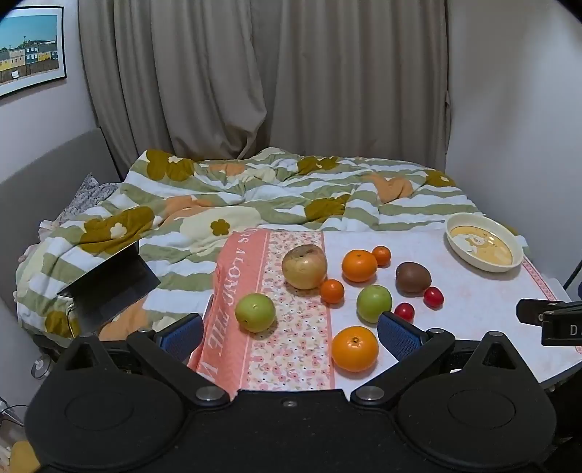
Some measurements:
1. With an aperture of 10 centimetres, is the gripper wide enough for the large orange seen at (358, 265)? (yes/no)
Yes
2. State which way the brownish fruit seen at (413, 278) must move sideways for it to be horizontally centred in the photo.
left
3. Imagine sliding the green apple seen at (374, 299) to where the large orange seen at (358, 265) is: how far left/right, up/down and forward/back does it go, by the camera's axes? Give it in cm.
0.8 to the left, 4.5 up, 6.2 forward
